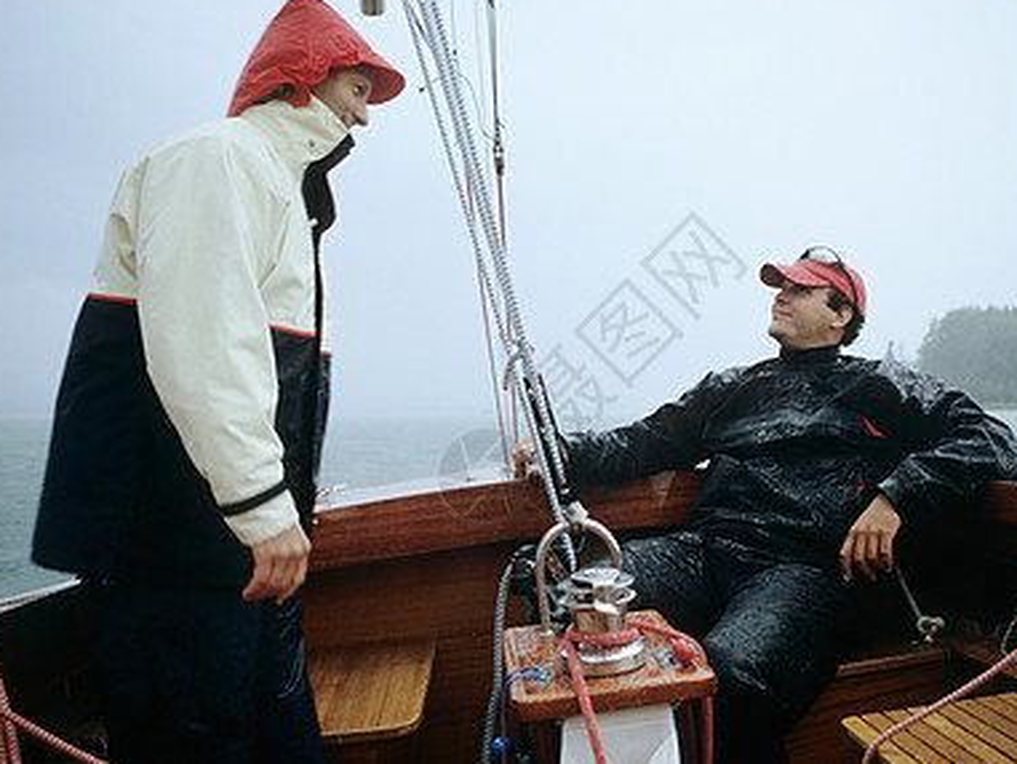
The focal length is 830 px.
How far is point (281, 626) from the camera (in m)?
1.38
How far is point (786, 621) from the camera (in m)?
1.63
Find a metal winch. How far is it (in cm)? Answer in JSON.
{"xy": [593, 605], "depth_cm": 110.1}
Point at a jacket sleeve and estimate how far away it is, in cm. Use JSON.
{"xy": [217, 324], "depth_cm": 110.3}
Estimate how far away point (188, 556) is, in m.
1.24
